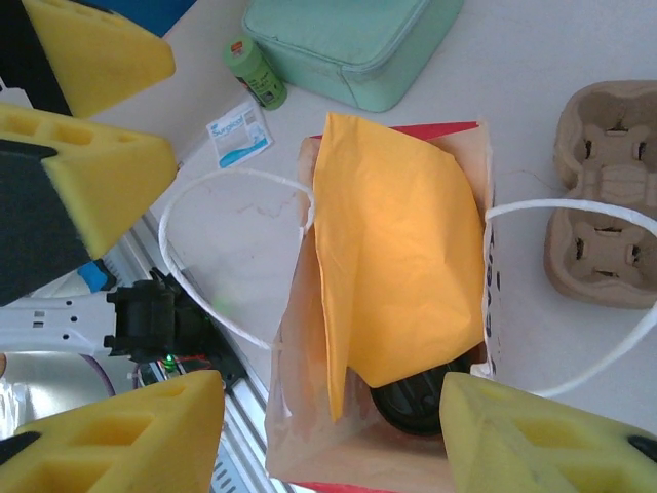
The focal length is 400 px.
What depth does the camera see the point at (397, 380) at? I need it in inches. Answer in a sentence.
The point at (397, 380) appears at a camera distance of 13.2 in.

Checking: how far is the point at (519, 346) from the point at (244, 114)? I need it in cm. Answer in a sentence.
distance from the point at (519, 346) to the point at (244, 114) is roughly 50.7 cm

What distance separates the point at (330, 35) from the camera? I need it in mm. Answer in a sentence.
The point at (330, 35) appears at a camera distance of 514 mm.

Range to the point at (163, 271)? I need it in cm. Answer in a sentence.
The distance between the lens and the point at (163, 271) is 61.6 cm.

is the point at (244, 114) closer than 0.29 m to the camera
no

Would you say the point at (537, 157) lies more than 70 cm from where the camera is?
no

